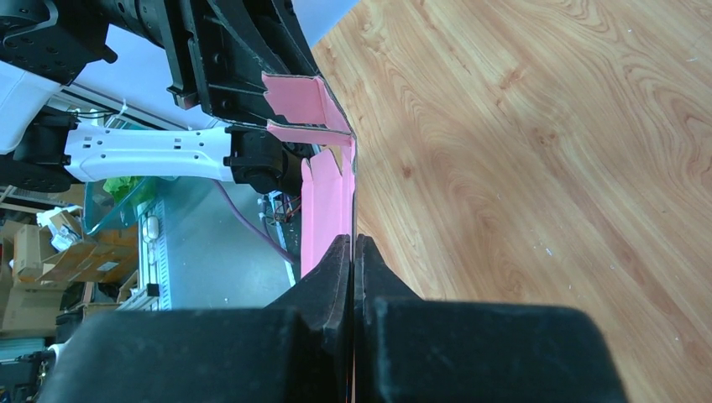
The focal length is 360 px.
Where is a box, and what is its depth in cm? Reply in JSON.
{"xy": [30, 312], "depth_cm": 313.0}
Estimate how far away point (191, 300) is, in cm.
71.6
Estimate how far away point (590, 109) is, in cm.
37.3
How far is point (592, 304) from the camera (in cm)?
33.3
